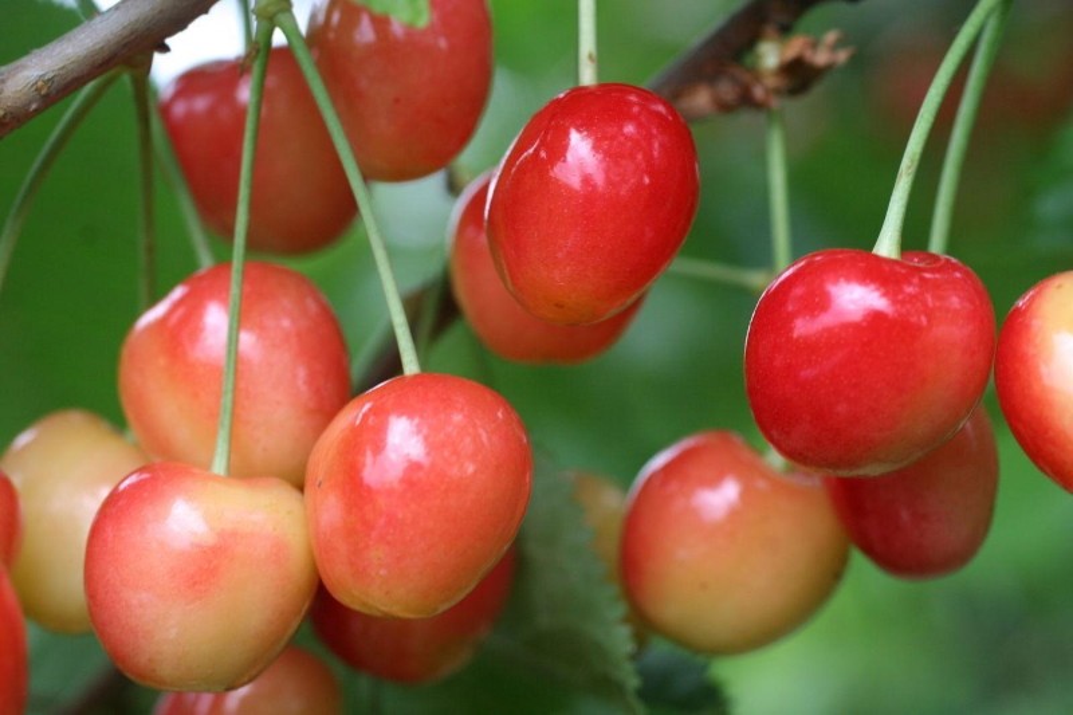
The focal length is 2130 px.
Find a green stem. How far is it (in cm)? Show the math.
Position in the image: (240, 254)
Opposite edges: (220, 471), (260, 20)
Apparent size = sqrt((260 - 220)^2 + (471 - 20)^2) = 453 px
Real size: about 4.2 cm
Distance from the camera = focal length * real size / apparent size = 2130 * 4.2 / 453 = 19.7 cm
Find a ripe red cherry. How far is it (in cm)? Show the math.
Position in the image: (868, 357)
Opposite edges: (750, 403), (991, 309)
Apparent size = sqrt((991 - 750)^2 + (403 - 309)^2) = 259 px
Real size: about 2.3 cm
Distance from the camera = focal length * real size / apparent size = 2130 * 2.3 / 259 = 18.9 cm
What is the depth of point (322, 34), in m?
0.214
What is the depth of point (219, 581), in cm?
18.8
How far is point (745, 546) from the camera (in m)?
0.230
